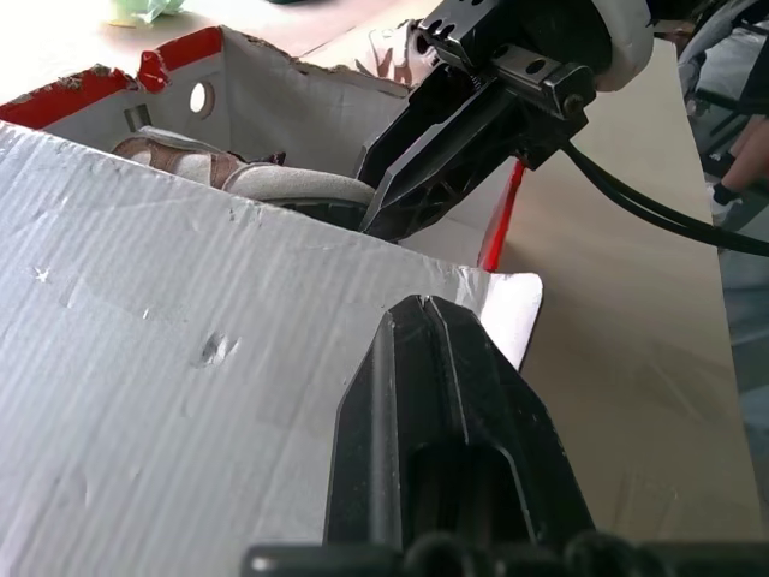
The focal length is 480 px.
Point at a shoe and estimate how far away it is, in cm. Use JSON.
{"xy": [334, 198], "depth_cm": 15.9}
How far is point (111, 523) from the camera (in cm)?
9.3
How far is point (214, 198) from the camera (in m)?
0.121
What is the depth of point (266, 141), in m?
0.247
